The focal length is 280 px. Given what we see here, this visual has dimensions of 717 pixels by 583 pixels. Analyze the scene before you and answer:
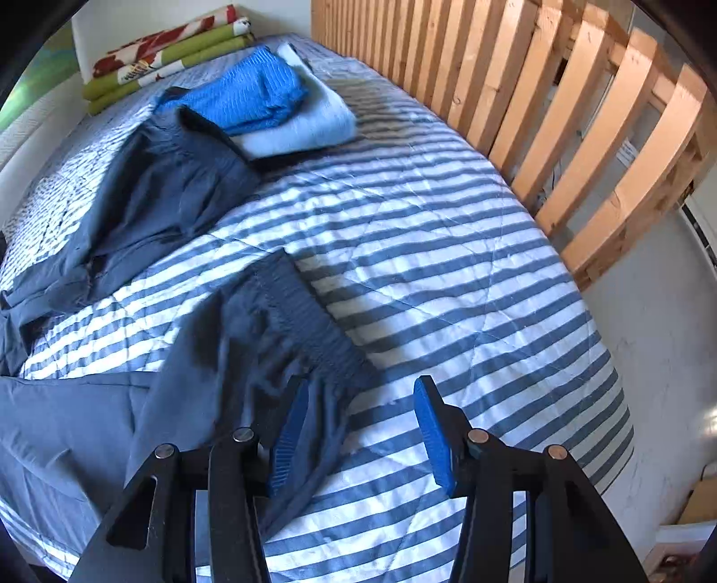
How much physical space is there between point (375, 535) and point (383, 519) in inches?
0.50

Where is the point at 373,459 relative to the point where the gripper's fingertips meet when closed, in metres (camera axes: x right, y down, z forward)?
(0.007, 0.055, 0.023)

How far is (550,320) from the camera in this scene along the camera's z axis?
0.648 ft

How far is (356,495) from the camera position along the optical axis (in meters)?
0.141

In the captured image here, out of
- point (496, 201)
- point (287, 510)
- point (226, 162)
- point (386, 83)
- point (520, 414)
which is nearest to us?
point (287, 510)

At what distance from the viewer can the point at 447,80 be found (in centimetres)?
28.7

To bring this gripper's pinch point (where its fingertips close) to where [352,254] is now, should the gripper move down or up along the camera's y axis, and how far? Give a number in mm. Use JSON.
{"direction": "up", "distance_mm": 79}

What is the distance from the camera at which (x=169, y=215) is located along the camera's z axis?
0.666 ft

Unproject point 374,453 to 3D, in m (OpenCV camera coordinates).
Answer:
(0.009, 0.088, 0.153)

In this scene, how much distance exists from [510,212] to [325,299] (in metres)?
0.211

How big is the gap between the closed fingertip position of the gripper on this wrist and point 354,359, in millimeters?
39

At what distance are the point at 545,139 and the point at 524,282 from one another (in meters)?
0.164

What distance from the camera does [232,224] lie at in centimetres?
22.2

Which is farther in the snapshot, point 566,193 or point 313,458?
point 566,193

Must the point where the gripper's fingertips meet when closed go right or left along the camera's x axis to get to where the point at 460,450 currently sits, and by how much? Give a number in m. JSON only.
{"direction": "right", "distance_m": 0.028}

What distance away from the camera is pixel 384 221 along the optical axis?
23.1 cm

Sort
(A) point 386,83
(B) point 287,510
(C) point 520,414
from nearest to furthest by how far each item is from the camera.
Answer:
(B) point 287,510 → (C) point 520,414 → (A) point 386,83

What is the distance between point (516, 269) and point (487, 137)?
0.198 metres

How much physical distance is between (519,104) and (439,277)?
235 mm

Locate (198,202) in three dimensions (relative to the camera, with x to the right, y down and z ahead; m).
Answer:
(-0.149, -0.098, 0.209)

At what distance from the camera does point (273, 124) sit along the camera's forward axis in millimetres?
205

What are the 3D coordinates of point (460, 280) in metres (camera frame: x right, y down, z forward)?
(0.079, -0.023, 0.210)

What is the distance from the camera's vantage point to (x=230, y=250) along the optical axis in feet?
0.687

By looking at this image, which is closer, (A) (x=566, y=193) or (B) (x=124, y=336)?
(B) (x=124, y=336)

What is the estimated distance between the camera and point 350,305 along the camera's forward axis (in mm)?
196
